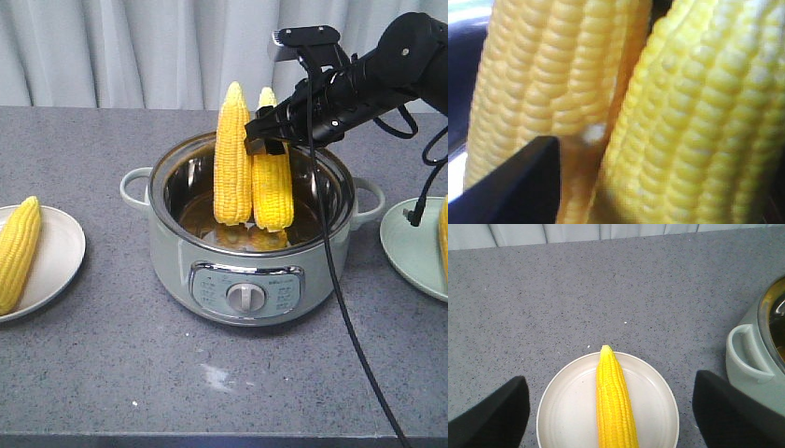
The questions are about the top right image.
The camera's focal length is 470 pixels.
Input: Would the gripper have to move left or right to meet the taller cob at pixel (572,25)?
Output: left
Input: The taller cob at pixel (572,25) — how far ahead of the fingertips along the approach axis? Measure in mm. Leave out the unit.
Output: 5
Input: How should the TCP move, along its own three axes, to reach the shorter cob at pixel (709,117)? Measure in mm.
Output: 5 right, 22 up and 11 back
Input: Vertical offset of the taller cob at pixel (572,25) w.r.t. gripper axis, tool frame. Measure in mm.
Output: 38 up
